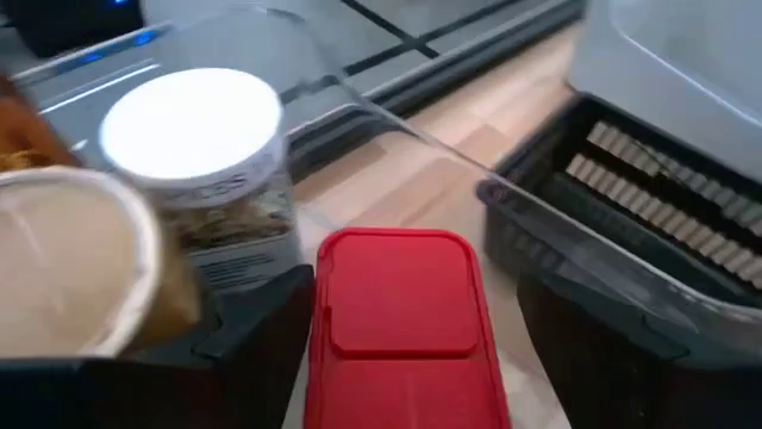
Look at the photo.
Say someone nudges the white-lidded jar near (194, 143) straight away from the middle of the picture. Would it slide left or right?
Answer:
left
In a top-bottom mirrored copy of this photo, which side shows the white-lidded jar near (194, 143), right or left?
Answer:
left
